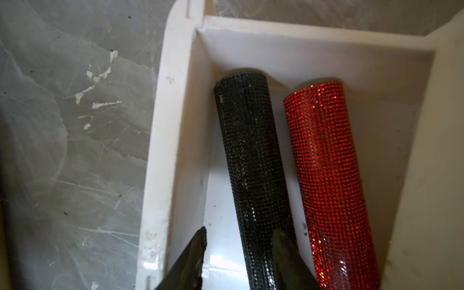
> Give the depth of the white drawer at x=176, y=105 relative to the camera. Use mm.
about 78 mm
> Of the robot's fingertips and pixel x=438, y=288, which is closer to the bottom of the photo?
pixel x=438, y=288
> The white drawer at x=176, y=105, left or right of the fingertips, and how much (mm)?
left by 29 mm
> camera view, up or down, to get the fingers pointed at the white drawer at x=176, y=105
up
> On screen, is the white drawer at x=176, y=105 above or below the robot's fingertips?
above
